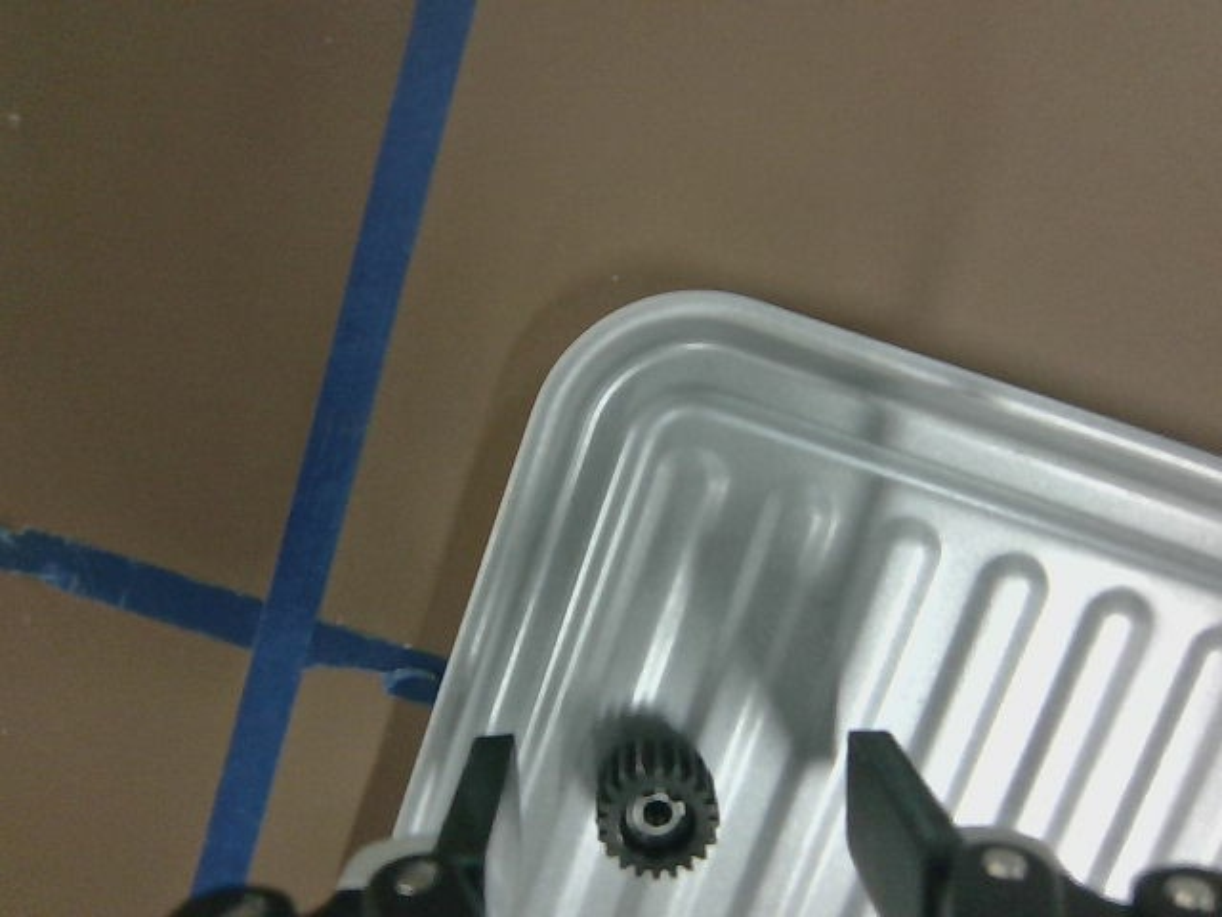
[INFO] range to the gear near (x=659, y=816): 157 millimeters.
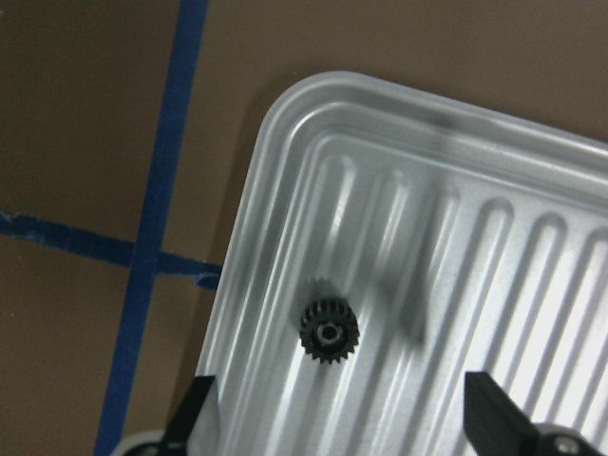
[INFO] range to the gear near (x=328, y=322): 159 millimeters.
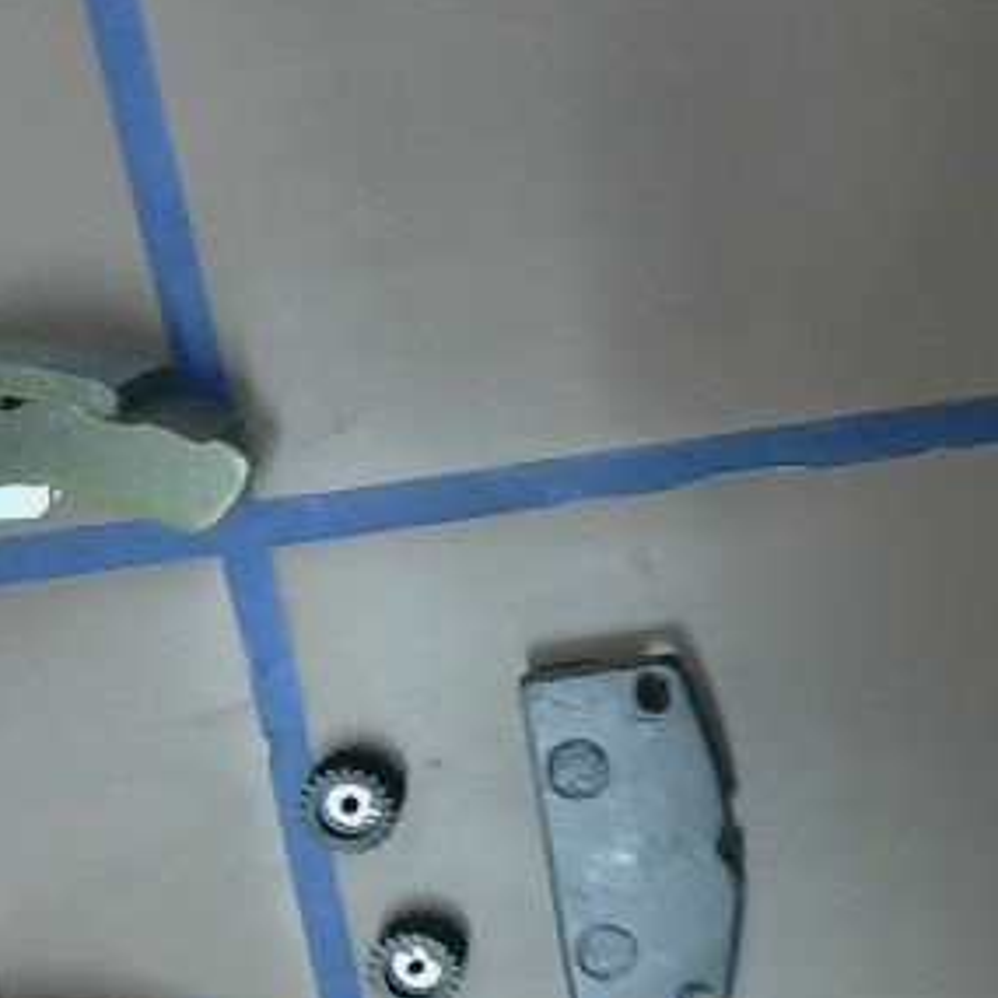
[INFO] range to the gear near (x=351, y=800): 356 millimeters.
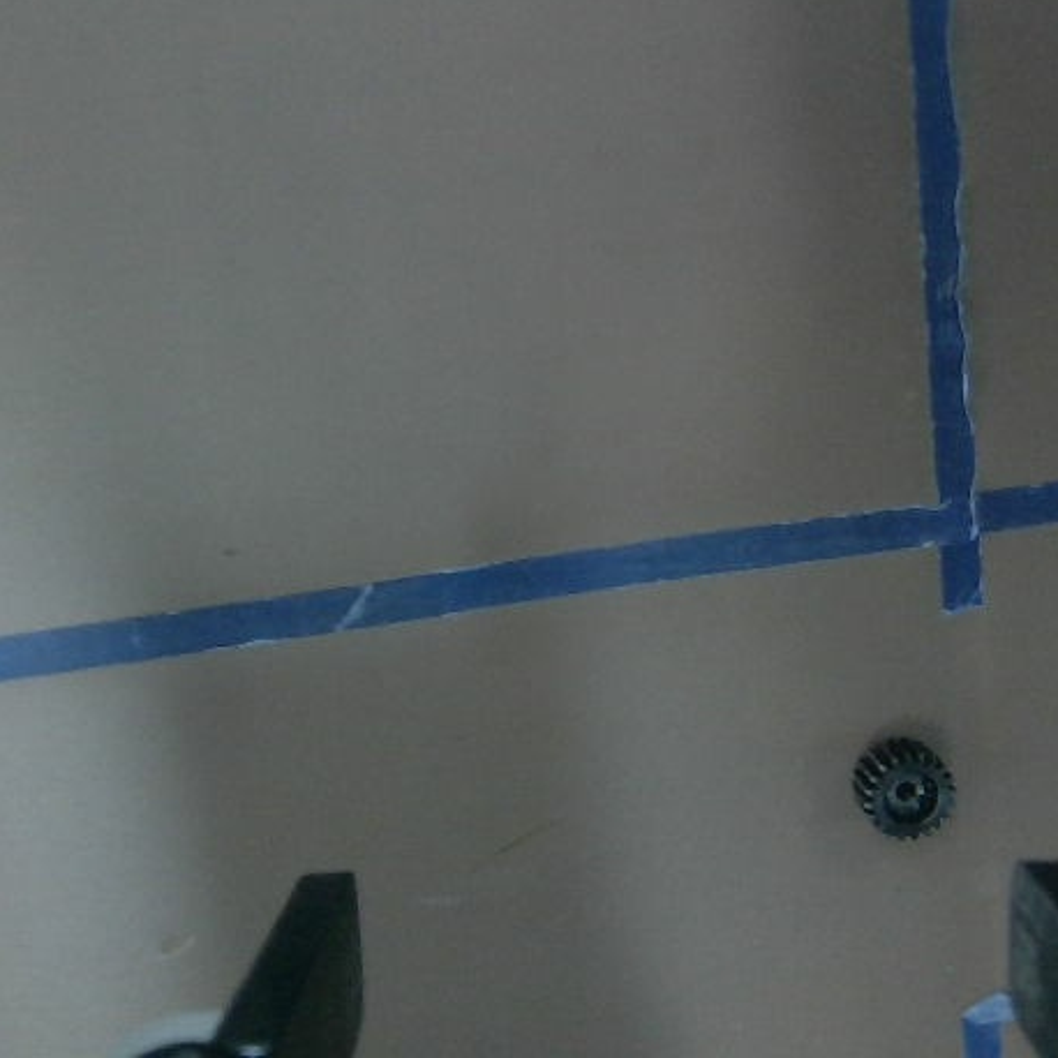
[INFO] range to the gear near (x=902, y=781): 254 millimeters.
